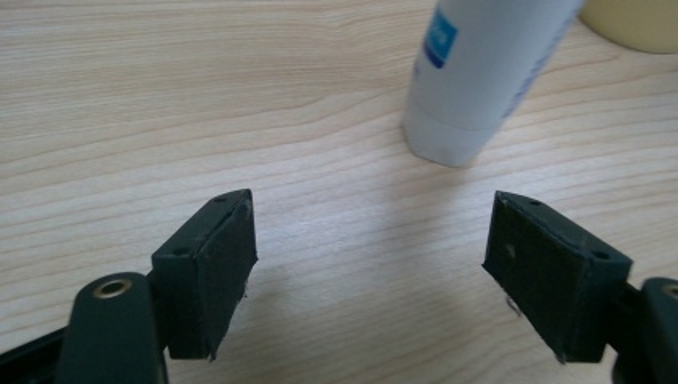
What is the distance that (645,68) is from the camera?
176mm

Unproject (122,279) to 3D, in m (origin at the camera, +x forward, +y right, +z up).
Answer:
(0.064, -0.040, -0.016)

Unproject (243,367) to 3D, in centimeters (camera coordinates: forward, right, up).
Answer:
(10.2, -2.8, -5.2)

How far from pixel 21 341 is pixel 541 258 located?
0.144 meters

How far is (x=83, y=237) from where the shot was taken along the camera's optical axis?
119 mm

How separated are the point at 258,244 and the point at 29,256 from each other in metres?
0.075

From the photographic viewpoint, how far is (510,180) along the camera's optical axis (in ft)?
0.455

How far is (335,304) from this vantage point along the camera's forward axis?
0.368 ft

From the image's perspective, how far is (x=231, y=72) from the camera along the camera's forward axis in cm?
16.0

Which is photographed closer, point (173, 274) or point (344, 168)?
point (173, 274)

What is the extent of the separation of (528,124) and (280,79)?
11.3 centimetres

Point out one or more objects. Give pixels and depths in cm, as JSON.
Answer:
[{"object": "white plastic tube", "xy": [480, 79], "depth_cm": 9.9}]

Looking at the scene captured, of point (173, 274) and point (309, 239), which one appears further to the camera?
point (309, 239)

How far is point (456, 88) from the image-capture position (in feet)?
0.344

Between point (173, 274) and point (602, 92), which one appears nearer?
point (173, 274)

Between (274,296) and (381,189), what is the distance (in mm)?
55

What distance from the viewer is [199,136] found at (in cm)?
14.1

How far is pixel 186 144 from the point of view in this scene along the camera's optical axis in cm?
13.9
